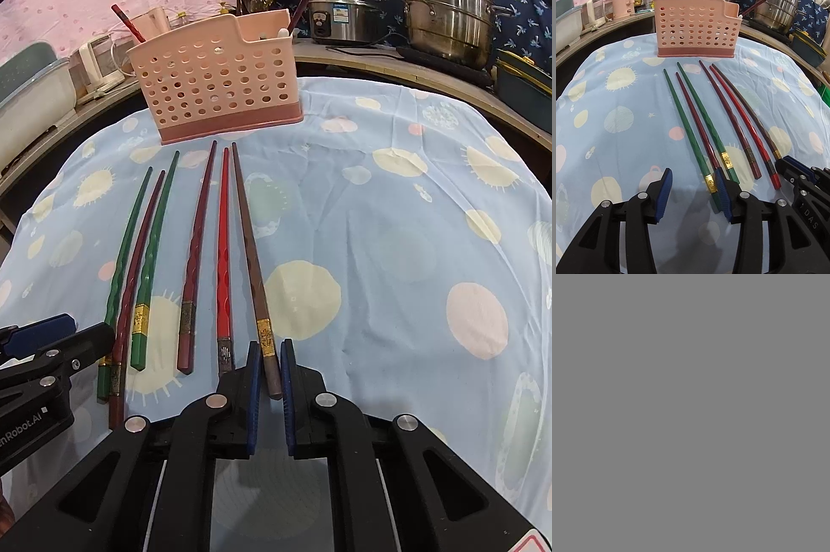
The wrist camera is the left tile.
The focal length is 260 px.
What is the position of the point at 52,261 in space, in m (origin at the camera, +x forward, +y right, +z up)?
(0.194, -0.226, 0.017)

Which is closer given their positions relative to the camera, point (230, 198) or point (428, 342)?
point (428, 342)

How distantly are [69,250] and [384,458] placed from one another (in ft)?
0.93

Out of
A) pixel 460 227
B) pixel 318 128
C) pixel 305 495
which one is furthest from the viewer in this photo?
pixel 318 128

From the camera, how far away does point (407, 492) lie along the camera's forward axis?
4.2cm

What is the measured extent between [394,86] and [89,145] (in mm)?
500

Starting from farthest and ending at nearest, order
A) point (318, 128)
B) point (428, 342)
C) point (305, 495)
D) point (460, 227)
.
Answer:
1. point (318, 128)
2. point (460, 227)
3. point (428, 342)
4. point (305, 495)

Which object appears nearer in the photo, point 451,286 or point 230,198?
point 451,286

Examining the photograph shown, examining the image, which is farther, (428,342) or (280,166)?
(280,166)

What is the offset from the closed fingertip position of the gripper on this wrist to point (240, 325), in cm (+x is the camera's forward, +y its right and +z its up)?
(0.9, -1.8, 1.5)

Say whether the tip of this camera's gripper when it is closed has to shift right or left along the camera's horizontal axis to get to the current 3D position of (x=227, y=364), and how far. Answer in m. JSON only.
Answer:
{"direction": "left", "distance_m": 0.023}

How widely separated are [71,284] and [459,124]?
0.46 metres

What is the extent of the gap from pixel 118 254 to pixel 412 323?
205 mm

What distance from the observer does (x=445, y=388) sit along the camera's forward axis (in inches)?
3.91

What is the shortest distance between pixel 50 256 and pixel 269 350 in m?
0.25

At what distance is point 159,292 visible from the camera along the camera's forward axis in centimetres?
15.5

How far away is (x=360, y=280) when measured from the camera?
0.461ft

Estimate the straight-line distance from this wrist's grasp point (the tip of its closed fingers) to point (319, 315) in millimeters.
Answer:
32

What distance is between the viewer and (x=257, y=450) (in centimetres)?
9.8

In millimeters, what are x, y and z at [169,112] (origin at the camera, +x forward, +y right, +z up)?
(257, -129, 200)

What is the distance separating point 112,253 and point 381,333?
0.20 meters

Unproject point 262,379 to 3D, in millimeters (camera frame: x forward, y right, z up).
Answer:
(116, -6, -48)

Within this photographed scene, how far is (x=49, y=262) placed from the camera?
0.19m

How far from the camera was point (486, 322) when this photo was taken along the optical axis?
0.368 ft

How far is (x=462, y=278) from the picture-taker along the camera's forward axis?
0.428 feet

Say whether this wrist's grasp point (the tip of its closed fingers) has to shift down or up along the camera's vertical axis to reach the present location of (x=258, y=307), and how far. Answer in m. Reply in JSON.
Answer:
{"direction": "up", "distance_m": 0.025}

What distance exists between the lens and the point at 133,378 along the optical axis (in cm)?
12.4
